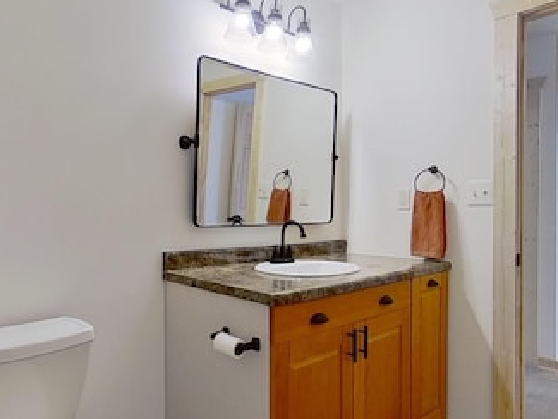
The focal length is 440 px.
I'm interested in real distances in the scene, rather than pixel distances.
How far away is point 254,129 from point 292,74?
49 centimetres

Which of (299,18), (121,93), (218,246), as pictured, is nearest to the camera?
(121,93)

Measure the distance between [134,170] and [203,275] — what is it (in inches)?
20.2

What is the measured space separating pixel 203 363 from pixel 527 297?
2.67 meters

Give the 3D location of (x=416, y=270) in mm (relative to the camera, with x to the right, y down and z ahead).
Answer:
(592, 276, 2140)

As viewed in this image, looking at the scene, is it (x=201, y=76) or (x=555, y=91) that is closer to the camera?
(x=201, y=76)

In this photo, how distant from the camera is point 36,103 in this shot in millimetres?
1438

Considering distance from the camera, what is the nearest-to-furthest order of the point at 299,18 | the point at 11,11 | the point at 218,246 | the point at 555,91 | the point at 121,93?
1. the point at 11,11
2. the point at 121,93
3. the point at 218,246
4. the point at 299,18
5. the point at 555,91

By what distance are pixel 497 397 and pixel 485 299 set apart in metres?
0.44

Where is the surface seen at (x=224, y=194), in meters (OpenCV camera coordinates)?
(-0.27, -0.07, 2.04)

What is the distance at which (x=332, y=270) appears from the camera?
6.77 feet

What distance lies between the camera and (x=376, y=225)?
2.69 meters

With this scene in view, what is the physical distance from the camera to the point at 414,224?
8.18ft

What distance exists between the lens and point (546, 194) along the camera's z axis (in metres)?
3.42

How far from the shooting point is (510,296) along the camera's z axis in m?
2.23

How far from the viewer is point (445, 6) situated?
2.45m

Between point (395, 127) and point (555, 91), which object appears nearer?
point (395, 127)

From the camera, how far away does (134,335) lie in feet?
5.70

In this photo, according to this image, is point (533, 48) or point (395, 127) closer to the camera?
point (395, 127)

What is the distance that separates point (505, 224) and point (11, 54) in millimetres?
2189

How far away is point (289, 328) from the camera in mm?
1478

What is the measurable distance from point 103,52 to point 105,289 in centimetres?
93

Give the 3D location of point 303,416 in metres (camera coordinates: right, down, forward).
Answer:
(0.07, 0.70, 1.53)
